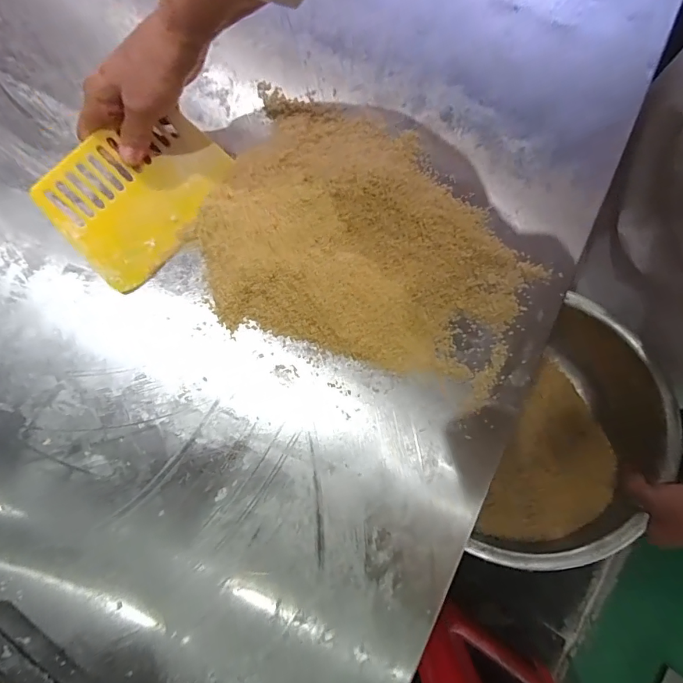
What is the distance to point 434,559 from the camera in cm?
39.1

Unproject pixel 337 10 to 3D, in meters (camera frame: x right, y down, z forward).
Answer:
(-0.005, -0.359, 0.495)

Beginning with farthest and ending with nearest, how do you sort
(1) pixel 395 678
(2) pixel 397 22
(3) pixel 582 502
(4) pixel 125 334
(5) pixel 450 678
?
(5) pixel 450 678 > (3) pixel 582 502 > (2) pixel 397 22 > (4) pixel 125 334 > (1) pixel 395 678

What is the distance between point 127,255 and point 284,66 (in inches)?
10.30

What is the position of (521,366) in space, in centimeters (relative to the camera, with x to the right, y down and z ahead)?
(16.5, 2.3, 41.9)

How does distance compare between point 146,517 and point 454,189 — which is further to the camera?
point 454,189

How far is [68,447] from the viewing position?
41.4 cm

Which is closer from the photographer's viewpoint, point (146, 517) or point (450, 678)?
point (146, 517)

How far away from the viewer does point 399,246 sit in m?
0.433

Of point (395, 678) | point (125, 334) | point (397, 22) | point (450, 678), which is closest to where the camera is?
point (395, 678)

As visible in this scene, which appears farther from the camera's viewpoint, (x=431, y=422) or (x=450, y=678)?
(x=450, y=678)

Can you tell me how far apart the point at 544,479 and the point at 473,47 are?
19.65 inches

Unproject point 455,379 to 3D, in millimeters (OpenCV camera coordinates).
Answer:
(105, 35, 420)

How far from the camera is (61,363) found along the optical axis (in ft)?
1.406

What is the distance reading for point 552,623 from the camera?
1064mm

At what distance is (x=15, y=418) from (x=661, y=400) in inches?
26.74

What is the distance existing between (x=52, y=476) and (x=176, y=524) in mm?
122

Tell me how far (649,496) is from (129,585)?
1.656ft

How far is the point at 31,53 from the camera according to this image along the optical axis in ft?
1.626

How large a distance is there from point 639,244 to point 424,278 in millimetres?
361

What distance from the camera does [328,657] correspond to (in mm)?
378

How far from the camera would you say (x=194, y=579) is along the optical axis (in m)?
0.392

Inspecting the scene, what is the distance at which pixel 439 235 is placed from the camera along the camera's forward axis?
0.436m
